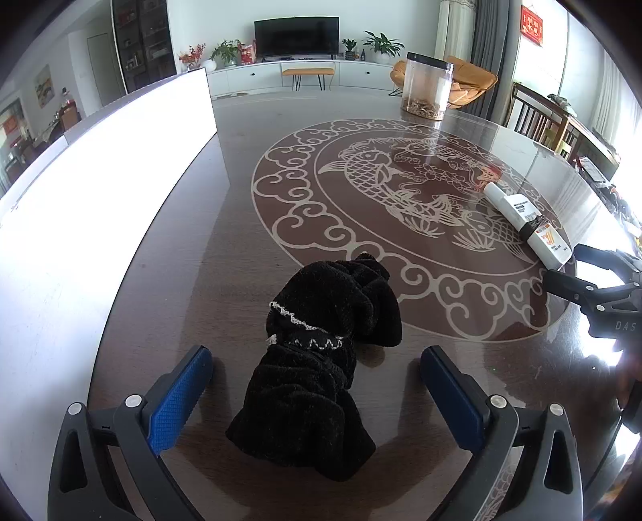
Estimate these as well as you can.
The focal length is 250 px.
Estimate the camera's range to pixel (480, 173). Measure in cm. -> Close to 22.5 centimeters.
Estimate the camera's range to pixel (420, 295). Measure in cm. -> Roughly 13.4 centimeters.
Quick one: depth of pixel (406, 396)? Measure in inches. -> Somewhere near 4.1 inches.
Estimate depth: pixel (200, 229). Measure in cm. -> Depth: 17.1 centimeters.
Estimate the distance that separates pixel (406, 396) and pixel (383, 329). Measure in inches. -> That's roughly 1.4 inches.
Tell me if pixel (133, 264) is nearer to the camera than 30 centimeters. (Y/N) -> Y
